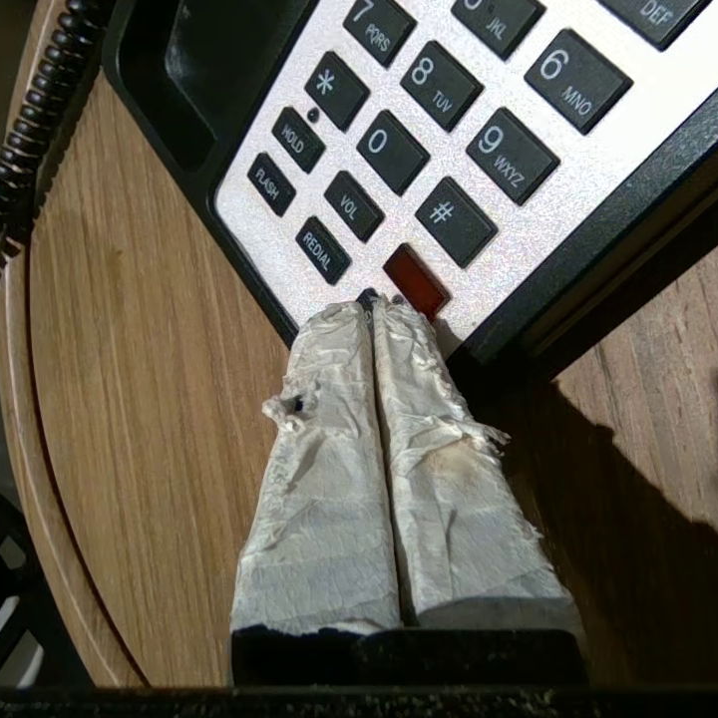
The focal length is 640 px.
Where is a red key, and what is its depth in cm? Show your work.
Position in the image: (416, 280)
Edge pixels: (393, 254), (440, 311)
Size in the image = √((440 − 393)² + (311 − 254)²) = 74 px
Actual size ≈ 1.6 cm
Distance from the camera = focal length × actual size / size in the image = 640 × 1.6 / 74 = 13.8 cm
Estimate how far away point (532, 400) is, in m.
0.15
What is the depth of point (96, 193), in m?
0.25
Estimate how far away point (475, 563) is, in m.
0.07
